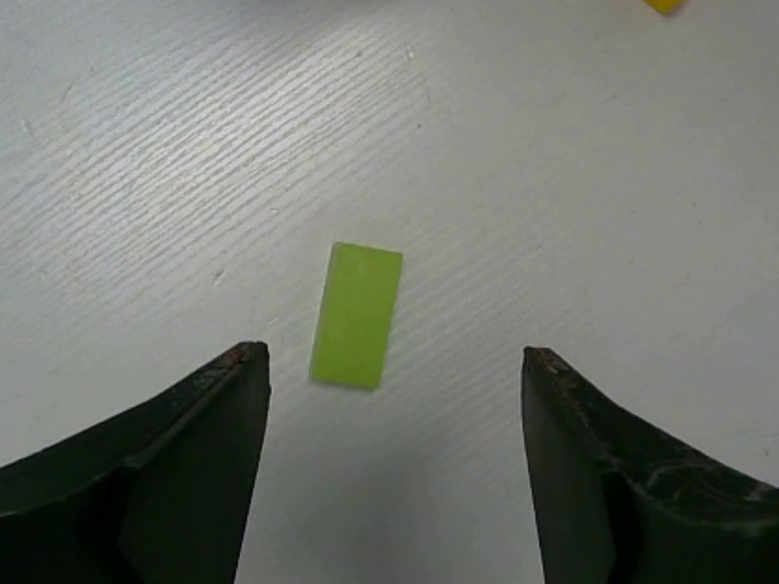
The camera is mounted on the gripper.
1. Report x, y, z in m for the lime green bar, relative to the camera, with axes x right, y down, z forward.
-0.022, 0.012, 0.262
